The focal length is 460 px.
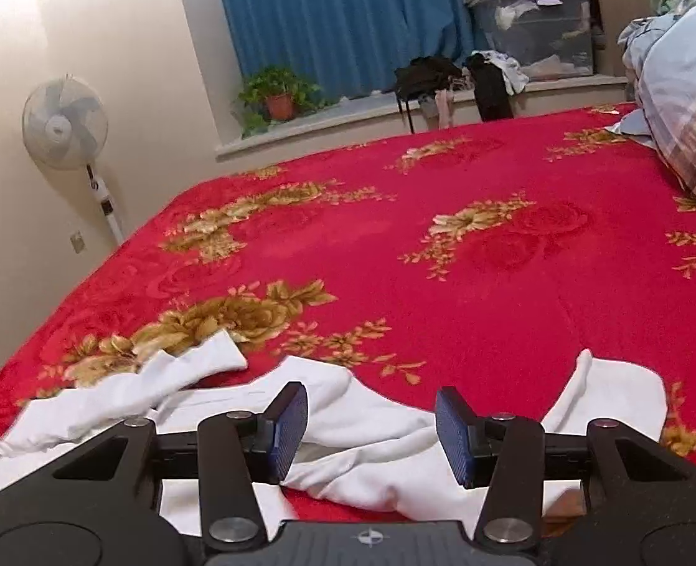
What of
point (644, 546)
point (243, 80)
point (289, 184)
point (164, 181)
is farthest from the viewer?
point (243, 80)

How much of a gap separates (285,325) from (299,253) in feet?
0.817

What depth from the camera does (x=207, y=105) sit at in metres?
2.006

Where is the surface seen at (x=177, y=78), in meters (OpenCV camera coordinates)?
(-0.811, -0.956, 1.940)

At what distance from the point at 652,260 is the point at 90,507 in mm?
692

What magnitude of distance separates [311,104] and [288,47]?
465 mm

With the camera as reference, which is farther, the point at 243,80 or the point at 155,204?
the point at 243,80

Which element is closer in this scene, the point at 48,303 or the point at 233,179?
the point at 233,179

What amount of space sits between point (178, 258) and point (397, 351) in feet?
2.180

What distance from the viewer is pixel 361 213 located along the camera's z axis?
97.7cm

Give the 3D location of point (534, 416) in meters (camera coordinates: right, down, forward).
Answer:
(0.168, 0.121, 0.387)

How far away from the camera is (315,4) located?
2.313m

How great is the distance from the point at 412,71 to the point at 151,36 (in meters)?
1.259

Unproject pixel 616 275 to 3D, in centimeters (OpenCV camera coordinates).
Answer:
(36.0, -1.0, 55.6)

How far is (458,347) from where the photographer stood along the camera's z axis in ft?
1.664

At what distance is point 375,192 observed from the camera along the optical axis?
108.7 cm

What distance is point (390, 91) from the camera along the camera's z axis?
250.4 centimetres

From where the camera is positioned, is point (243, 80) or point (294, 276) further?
point (243, 80)

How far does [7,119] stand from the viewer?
1612 mm

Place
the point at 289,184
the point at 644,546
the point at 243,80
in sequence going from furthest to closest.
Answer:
the point at 243,80 > the point at 289,184 > the point at 644,546

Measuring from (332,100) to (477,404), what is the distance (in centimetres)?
244.2

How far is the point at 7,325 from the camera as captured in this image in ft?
5.095

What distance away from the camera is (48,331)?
2.709ft
